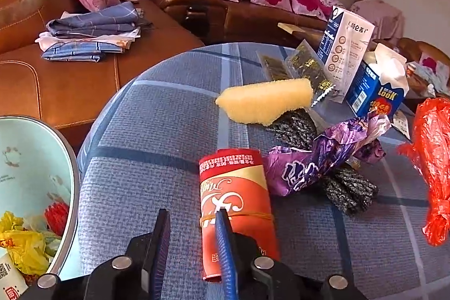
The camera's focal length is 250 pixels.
Query: Panning which way, right or left, would be sensible if you want the round bin at (14, 164) centred in the shot?
Result: left
Query: Discarding the one that sits higher in the picture, which of the red snack packet at (232, 175) or the yellow sponge is kept?
Result: the red snack packet
Query: Suppose you stand behind the camera facing the same way. Which shoulder, right or left, is the round bin at (14, 164) closer to?
Result: left
